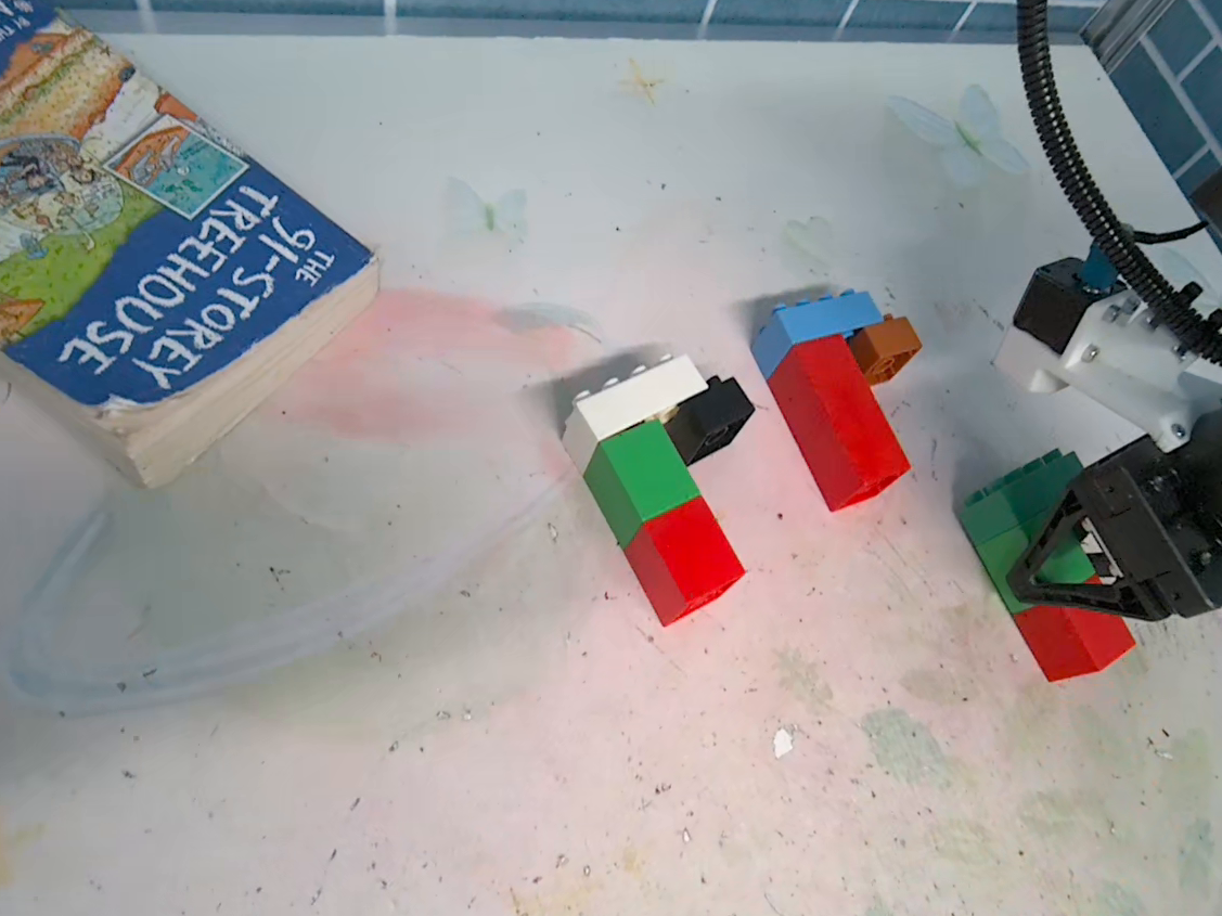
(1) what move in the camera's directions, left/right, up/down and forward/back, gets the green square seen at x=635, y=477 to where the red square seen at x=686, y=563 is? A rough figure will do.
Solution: right 2cm, then down 3cm, then back 1cm
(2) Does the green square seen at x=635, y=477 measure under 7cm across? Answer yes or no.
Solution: yes
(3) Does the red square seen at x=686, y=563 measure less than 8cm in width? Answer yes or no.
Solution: yes
